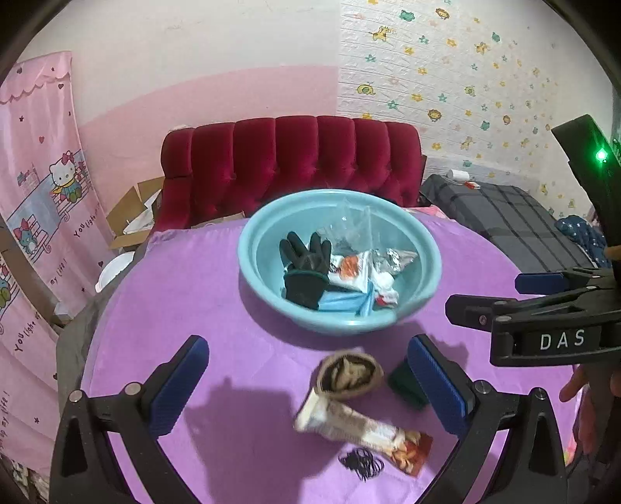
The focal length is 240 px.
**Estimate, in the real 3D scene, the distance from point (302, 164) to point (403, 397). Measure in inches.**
37.3

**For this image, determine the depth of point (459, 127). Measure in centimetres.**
102.6

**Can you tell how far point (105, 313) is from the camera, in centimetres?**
29.2

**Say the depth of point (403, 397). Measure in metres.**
0.240

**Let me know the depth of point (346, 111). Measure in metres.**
0.961

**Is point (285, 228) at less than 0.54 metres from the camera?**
Yes.

